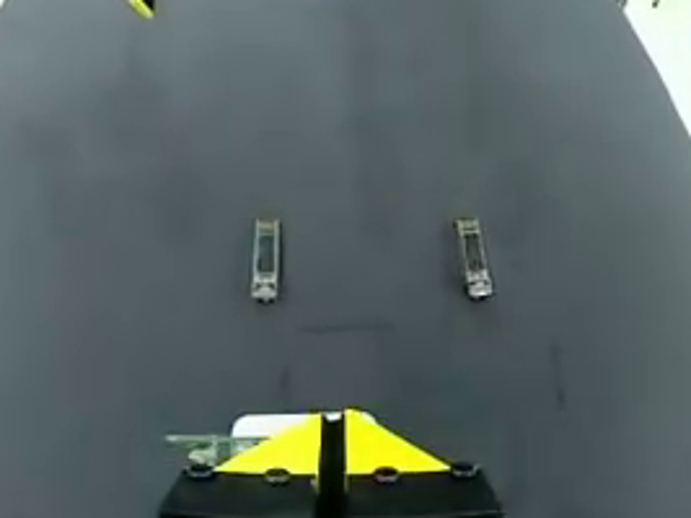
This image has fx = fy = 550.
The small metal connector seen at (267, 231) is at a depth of 352 millimetres.
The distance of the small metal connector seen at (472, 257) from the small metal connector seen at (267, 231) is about 132 millimetres.
